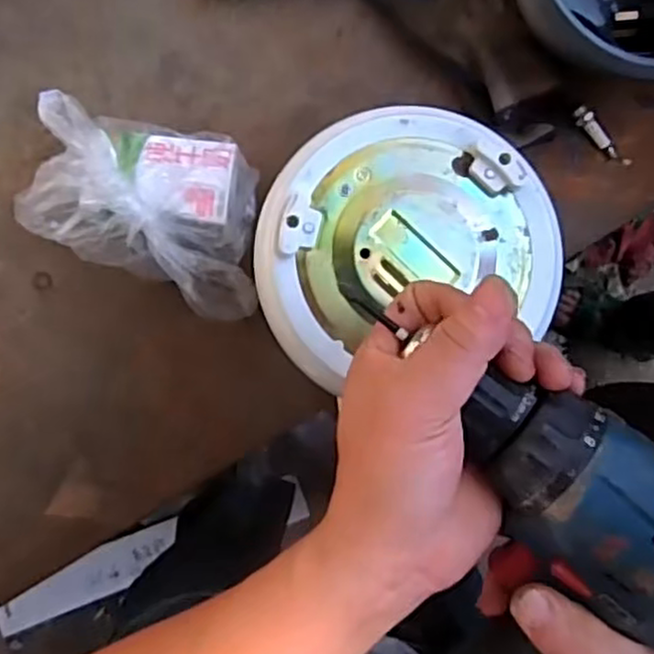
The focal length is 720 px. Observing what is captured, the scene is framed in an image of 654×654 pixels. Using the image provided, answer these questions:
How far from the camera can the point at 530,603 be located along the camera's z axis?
0.299m

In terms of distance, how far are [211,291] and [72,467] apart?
173 mm

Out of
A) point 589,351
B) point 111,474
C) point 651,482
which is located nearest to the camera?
point 651,482

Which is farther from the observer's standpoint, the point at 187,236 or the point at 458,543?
the point at 187,236

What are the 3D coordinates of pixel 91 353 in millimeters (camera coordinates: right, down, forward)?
(-182, 18, 563)

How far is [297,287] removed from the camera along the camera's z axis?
41.7 cm

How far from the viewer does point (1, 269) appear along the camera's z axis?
1.819ft

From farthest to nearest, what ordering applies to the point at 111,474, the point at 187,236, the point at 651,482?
the point at 111,474
the point at 187,236
the point at 651,482

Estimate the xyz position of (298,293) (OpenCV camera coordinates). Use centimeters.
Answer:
(-1.6, -2.1, 41.6)

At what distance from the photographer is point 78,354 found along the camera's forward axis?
563 mm

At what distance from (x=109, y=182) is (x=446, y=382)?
316mm

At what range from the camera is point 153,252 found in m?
0.511

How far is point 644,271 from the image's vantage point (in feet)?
4.748

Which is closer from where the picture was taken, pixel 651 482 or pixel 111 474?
pixel 651 482

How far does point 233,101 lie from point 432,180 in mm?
225

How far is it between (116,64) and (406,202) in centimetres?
29.2

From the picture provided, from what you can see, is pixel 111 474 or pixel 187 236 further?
pixel 111 474

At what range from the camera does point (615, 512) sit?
27.1 cm

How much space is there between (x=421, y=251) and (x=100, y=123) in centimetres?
26.5

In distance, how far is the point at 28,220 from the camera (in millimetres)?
498

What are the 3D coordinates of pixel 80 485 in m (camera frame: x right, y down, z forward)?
(-0.187, 0.118, 0.562)

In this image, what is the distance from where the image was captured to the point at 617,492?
0.270 m

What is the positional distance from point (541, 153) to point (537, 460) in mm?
372
